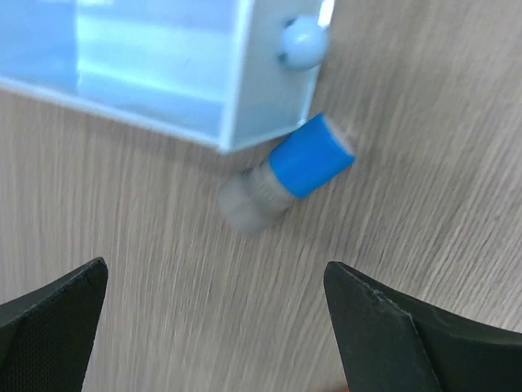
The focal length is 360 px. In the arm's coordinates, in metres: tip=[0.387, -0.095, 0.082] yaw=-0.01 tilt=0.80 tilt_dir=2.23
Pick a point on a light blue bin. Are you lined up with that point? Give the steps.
Light blue bin: at (189, 69)
Going straight down, the gripper lands at: (282, 229)
Error right in the image ≈ -0.058 m
Error up in the image ≈ 0.085 m
Image right, in the arm's axes = (cos(yaw), sin(yaw)) = (cos(-0.01), sin(-0.01)) = (1.000, -0.010)
Image up, in the arm's axes = (-sin(yaw), cos(yaw)) = (0.010, 1.000)
Move = error right * image right + error up * image up = -0.058 * (1.000, -0.010) + 0.085 * (0.010, 1.000) = (-0.057, 0.086) m
Goal = tip + move = (0.387, -0.095) + (-0.057, 0.086) = (0.330, -0.009) m
Distance to move = sqrt((-0.057)^2 + 0.086^2) = 0.103 m
Lined up (within 0.02 m)? 0.103 >= 0.02, so no
